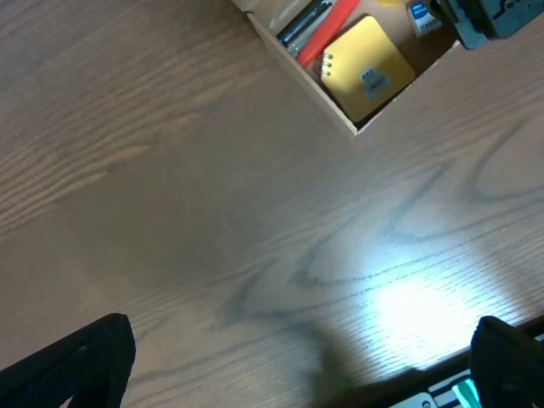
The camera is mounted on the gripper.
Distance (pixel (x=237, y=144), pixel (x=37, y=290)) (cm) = 31
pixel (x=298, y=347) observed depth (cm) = 43
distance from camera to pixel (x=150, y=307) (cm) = 45
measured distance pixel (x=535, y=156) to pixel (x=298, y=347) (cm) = 33
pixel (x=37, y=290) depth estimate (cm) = 47
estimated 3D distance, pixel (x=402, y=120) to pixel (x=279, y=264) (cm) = 21
